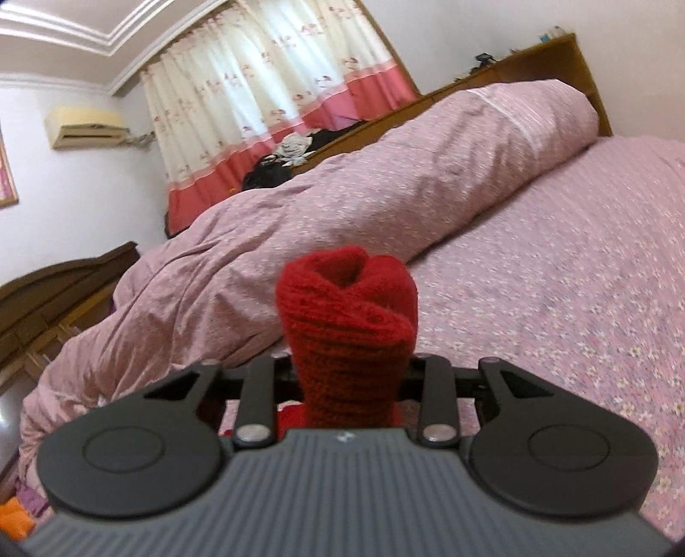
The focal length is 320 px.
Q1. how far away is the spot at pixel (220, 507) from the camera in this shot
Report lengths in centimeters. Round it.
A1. I'd estimate 4 cm.

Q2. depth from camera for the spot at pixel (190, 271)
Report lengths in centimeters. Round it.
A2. 59 cm.

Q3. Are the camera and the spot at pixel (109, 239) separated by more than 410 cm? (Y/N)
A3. N.

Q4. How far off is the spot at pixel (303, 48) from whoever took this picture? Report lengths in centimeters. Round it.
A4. I'd say 221 cm.

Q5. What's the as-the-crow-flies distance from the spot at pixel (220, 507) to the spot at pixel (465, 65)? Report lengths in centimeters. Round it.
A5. Estimated: 300 cm.

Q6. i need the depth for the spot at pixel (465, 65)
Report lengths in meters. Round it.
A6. I'd estimate 2.24 m.

